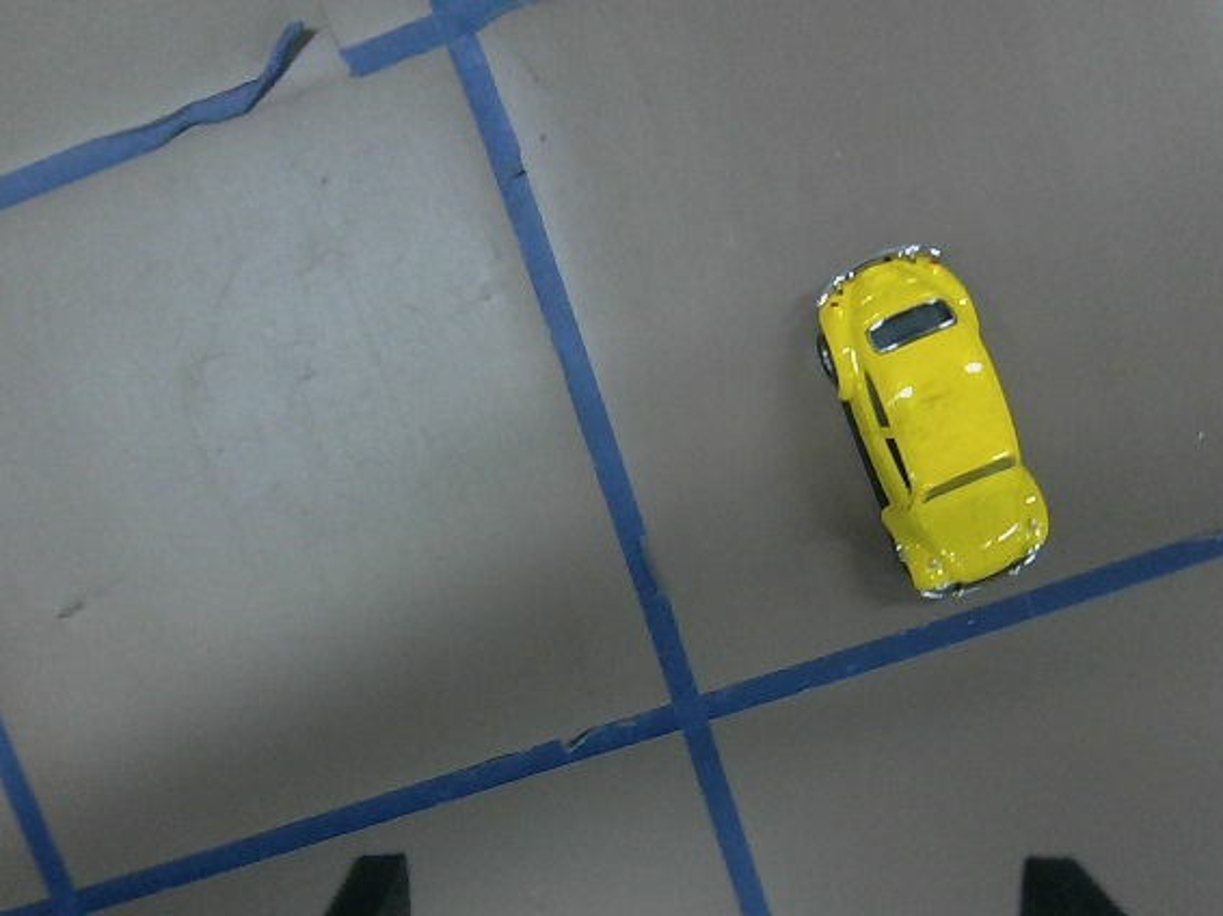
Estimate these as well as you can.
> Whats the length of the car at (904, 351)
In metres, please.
About 0.104 metres
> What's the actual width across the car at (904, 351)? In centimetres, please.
About 4.6 centimetres
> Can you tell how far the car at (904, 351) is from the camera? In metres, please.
About 0.302 metres
